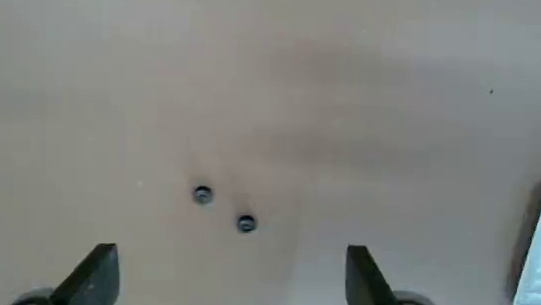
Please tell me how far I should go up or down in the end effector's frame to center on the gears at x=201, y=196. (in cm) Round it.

down by 7

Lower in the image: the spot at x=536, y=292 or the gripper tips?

the spot at x=536, y=292

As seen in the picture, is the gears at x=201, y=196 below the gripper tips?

no

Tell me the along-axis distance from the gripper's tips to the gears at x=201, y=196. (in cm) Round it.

29

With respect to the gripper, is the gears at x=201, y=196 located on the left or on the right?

left

